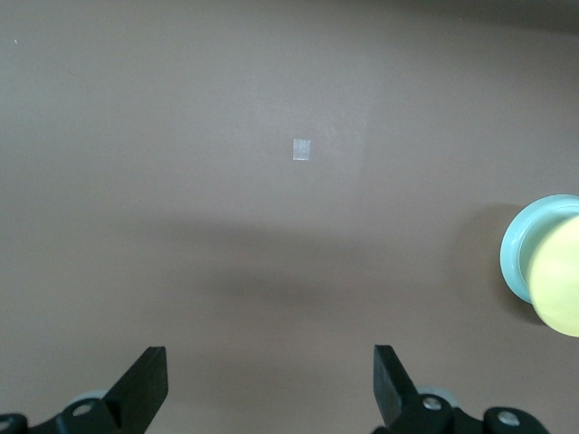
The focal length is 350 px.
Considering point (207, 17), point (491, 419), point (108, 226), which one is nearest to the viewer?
point (491, 419)

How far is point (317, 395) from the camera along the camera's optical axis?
569 mm

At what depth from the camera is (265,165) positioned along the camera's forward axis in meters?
0.514

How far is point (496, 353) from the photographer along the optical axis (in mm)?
566

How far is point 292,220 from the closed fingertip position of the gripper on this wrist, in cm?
36.8

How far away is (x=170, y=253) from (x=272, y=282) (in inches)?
6.36

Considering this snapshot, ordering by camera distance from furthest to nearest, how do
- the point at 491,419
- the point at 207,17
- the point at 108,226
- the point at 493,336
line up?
the point at 493,336
the point at 108,226
the point at 207,17
the point at 491,419

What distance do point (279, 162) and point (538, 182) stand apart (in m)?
0.394

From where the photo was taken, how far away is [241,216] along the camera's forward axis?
1.721 ft

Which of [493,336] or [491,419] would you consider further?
[493,336]

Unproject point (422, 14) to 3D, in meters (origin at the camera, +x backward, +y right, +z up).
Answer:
(-0.489, 0.183, 0.292)

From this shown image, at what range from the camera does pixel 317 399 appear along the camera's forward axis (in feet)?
1.871

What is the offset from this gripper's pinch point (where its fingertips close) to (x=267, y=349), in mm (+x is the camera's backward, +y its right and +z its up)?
(-392, -29, -142)

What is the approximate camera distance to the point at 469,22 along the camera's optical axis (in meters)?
0.492

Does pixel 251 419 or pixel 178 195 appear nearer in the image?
pixel 178 195

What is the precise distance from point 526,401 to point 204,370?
21.03 inches

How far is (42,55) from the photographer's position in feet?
1.598

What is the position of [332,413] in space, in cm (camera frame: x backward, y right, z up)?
(-57.4, 6.6, -31.8)

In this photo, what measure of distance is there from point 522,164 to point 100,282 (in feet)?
2.184

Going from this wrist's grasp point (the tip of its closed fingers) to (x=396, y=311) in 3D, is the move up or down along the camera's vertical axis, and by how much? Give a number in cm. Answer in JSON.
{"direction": "down", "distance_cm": 8.1}

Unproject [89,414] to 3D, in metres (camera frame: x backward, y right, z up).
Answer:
(-0.101, -0.059, -0.057)

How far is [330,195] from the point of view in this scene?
52.3cm

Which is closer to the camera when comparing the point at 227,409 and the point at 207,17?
the point at 207,17

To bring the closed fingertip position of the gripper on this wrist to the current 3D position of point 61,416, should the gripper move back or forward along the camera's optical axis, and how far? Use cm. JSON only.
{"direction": "back", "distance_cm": 6.3}

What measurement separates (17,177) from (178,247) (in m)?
0.254

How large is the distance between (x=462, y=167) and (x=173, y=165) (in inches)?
16.90

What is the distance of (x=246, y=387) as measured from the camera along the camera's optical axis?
0.565m
